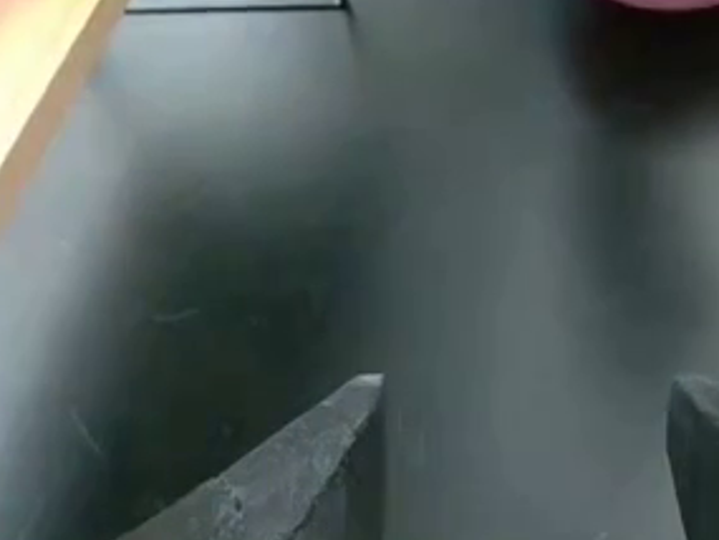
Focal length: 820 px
- i need the depth for the point at x=503, y=442
a. 32 centimetres
b. 62 centimetres
- a.
- Depth reading at the point at x=420, y=172?
a. 40 centimetres
b. 28 centimetres
c. 56 centimetres
- a.
- Where along the depth axis is the point at x=520, y=364, counting from the camera?
a. 33 centimetres
b. 8 centimetres
c. 4 centimetres
d. 16 centimetres
- a.
- What is the depth value of the point at x=440, y=452?
a. 32 centimetres
b. 58 centimetres
c. 104 centimetres
d. 188 centimetres
- a.
- Find the distance between the point at x=682, y=248 and the camera.
a. 34 centimetres
b. 60 centimetres
- a.
